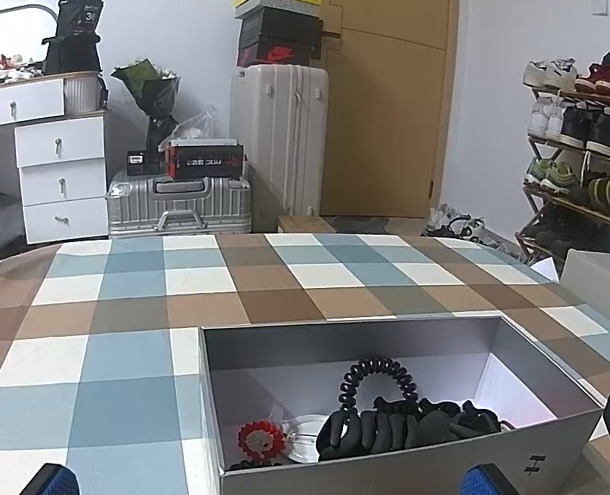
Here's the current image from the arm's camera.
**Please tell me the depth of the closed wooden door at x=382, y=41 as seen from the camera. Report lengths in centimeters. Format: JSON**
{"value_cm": 217}

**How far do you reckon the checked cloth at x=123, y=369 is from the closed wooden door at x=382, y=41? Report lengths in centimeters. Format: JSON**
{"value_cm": 230}

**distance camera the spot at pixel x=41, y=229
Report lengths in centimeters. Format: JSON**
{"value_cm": 151}

